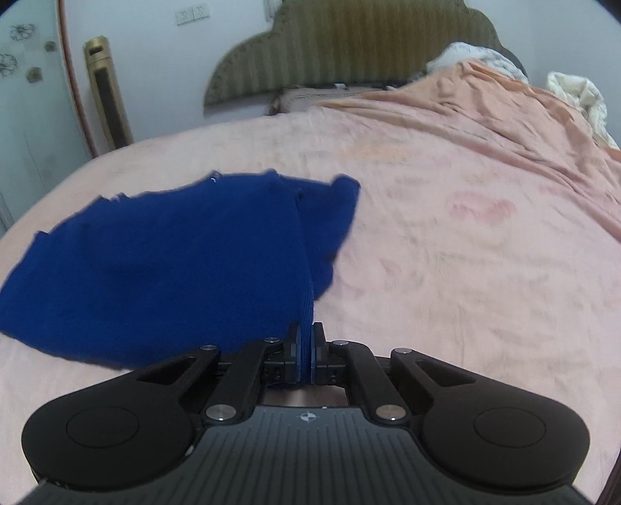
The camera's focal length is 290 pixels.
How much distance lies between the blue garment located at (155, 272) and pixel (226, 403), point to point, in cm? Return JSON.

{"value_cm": 16.6}

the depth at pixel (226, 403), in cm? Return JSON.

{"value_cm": 5.9}

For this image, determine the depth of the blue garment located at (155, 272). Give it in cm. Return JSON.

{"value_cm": 19.5}

